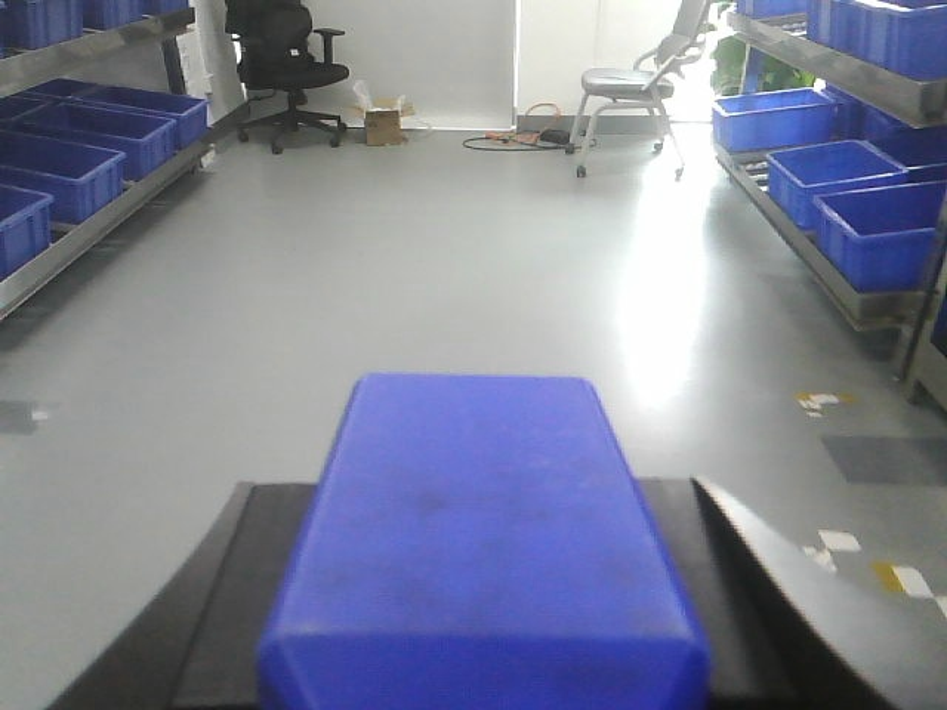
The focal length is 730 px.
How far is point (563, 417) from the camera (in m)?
0.10
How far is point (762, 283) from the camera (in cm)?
248.3
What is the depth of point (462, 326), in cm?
225.8
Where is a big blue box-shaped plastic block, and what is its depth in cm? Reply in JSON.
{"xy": [478, 565], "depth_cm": 7.6}
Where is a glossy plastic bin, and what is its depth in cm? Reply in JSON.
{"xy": [24, 207], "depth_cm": 214.2}
